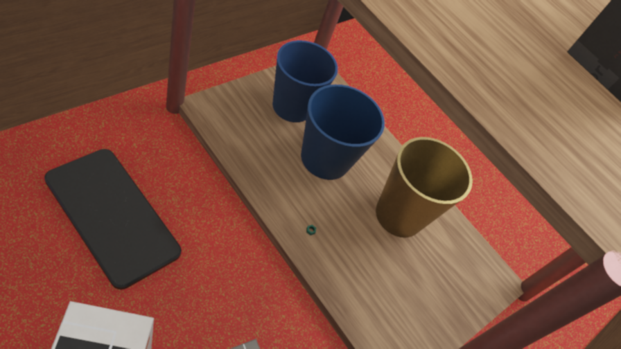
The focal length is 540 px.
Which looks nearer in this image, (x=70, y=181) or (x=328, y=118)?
(x=70, y=181)

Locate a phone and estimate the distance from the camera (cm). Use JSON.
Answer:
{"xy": [113, 217], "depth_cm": 53.8}

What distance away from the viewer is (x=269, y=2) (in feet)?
7.54

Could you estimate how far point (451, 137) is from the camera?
740mm

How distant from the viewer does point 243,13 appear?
221.5 cm

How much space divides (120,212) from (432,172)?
0.33 metres

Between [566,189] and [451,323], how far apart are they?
0.31 m

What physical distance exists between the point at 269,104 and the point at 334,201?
152 millimetres

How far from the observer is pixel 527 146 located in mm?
302

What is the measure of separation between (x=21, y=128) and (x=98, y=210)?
0.438ft

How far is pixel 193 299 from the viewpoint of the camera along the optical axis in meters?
0.52

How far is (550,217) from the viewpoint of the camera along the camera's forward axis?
0.29m

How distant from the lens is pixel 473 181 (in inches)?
27.72

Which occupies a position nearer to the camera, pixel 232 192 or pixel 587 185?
pixel 587 185

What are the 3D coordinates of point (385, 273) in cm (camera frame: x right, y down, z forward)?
(7.9, 10.5, 57.7)

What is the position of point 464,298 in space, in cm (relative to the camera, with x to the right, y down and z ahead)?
(16.6, 13.3, 58.5)

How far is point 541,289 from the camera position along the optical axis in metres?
0.59

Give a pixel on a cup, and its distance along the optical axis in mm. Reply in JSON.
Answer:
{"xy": [427, 176], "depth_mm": 607}

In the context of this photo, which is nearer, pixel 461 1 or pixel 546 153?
pixel 546 153
